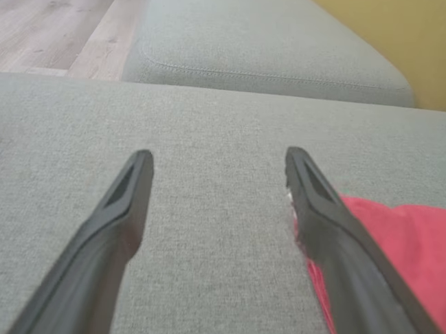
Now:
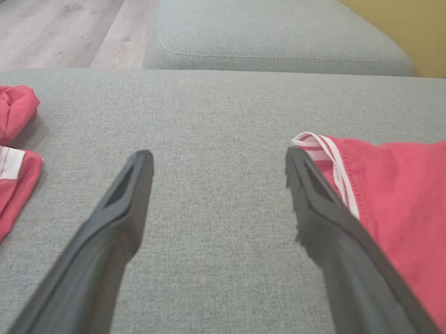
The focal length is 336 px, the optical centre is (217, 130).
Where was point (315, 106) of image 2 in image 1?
[314, 143]
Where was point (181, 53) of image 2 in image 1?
[164, 65]
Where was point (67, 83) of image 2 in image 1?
[20, 95]
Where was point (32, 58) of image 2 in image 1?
[9, 54]
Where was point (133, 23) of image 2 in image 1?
[121, 24]
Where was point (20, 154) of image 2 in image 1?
out of view
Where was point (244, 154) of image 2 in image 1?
[226, 208]
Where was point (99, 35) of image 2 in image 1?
[83, 34]
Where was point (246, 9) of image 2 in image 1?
[239, 20]
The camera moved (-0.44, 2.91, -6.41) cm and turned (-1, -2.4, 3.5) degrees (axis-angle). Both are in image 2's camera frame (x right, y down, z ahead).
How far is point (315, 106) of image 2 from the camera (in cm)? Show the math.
Same point in image 1: (314, 143)
Lens distortion: small
With the camera's turn undone = (314, 143) rotated by (1, 2.4, -3.5) degrees = (330, 131)
Disparity in y = 131 − 106 = 25 px
Pixels from centre = 131 − 130 = 1 px
Depth = (focal length × move down − pixels from centre × move ahead) ÷ disparity = (336 × 2.91 − 1 × (-6.41)) ÷ 25 = (977.76 − (-6.41)) ÷ 25 = 984.17 ÷ 25 = 39.4 cm
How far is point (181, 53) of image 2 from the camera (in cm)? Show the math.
Same point in image 1: (164, 65)
Lens distortion: small
With the camera's turn undone = (164, 65) rotated by (1, 2.4, -3.5) degrees = (174, 62)
Disparity in y = 62 − 53 = 9 px, too small to triangulate
Estimated depth ≈ 63.3 cm
